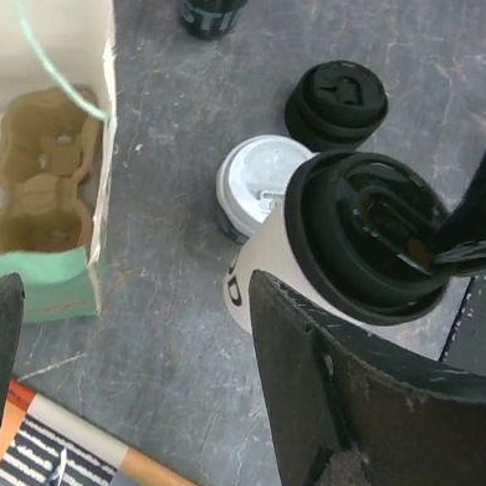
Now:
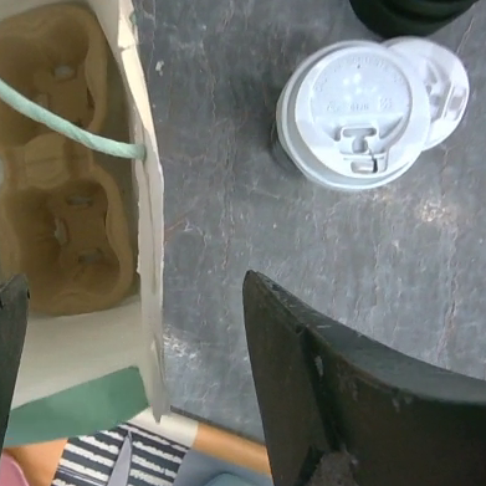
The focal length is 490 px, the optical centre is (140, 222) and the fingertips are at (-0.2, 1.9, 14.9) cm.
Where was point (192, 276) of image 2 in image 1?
[141, 314]
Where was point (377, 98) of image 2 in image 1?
[288, 174]
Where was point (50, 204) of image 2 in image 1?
[34, 235]
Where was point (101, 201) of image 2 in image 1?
[76, 235]
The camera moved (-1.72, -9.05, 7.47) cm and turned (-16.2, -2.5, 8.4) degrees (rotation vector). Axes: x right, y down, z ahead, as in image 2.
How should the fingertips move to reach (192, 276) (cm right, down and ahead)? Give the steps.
Same point in image 1: (141, 314)
Lens distortion: small
Without the rotation = (141, 314) rotated by (16.2, 2.5, -8.4) degrees = (165, 172)
Disparity in y = 172 - 276 = -104 px
Pixels from centre = 172 - 222 = -50 px
Depth = (focal length * move down - pixels from centre * move ahead) / disparity = (490 * (-9.05) - (-50) * 7.47) / (-104) = (-4434.5 - (-373.5)) / (-104) = -4061 / (-104) = 39.0 cm
Right of the camera = (x - centre x) * depth / focal length = (192 - 140) * 39.0 / 490 = 4.1 cm
Down from the camera = (y - centre y) * depth / focal length = (276 - 222) * 39.0 / 490 = 4.3 cm
From the fingertips = (right, down, depth) - fingertips = (4.1, 4.3, 39.0) - (-0.2, 1.9, 14.9) = (4.3, 2.4, 24.1) cm
Between the fingers? no
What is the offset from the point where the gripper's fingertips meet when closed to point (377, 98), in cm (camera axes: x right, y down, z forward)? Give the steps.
Same point in image 1: (288, 174)
Lens distortion: small
Without the rotation = (288, 174) rotated by (16.2, 2.5, -8.4) degrees = (304, -1)
Disparity in y = -1 - 98 = -99 px
Pixels from centre = -1 - 222 = -223 px
Depth = (focal length * move down - pixels from centre * move ahead) / disparity = (490 * (-9.05) - (-223) * 7.47) / (-99) = (-4434.5 - (-1665.81)) / (-99) = -2768.69 / (-99) = 28.0 cm
Right of the camera ≈ 13.7 cm
Down from the camera ≈ -7.2 cm
From the fingertips = (right, down, depth) - fingertips = (13.7, -7.2, 28.0) - (-0.2, 1.9, 14.9) = (13.9, -9.1, 13.1) cm
Between the fingers? no
